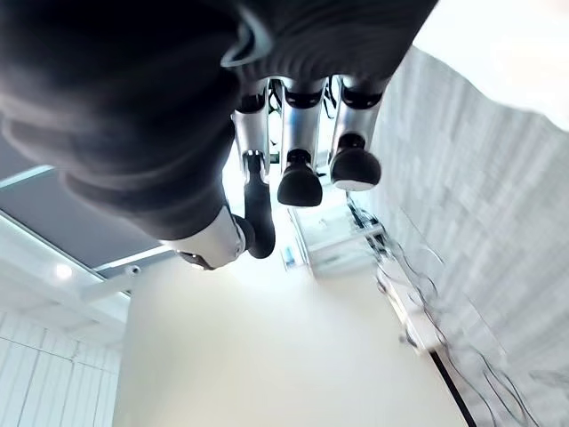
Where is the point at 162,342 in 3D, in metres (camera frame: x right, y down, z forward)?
(-0.802, 0.847, 2.075)

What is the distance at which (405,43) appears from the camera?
7.6cm

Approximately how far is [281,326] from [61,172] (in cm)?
197.2

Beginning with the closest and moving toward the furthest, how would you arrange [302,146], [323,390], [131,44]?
[131,44] → [302,146] → [323,390]

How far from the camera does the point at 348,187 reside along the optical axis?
0.454 feet

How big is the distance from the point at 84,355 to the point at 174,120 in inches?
113.26

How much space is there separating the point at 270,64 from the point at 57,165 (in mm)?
54

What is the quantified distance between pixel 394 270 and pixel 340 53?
199.4cm

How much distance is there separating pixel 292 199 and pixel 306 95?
0.046 metres

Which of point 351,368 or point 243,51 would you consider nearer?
point 243,51

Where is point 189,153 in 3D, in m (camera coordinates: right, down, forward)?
(-0.018, -0.016, 0.062)

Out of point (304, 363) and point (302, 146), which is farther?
point (304, 363)

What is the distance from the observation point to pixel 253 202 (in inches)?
5.41

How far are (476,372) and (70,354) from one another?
2.722 m

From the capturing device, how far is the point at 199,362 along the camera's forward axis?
75.84 inches

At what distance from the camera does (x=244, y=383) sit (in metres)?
1.783

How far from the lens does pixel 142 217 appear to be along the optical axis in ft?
0.240

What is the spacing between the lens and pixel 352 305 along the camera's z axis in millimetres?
1868

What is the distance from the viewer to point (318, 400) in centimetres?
164.1

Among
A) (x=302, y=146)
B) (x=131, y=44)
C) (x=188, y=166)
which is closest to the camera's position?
(x=131, y=44)

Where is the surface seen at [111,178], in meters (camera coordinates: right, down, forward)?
(-0.034, -0.010, 0.060)

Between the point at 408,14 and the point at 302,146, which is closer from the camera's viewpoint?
the point at 408,14

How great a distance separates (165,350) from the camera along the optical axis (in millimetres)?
2039
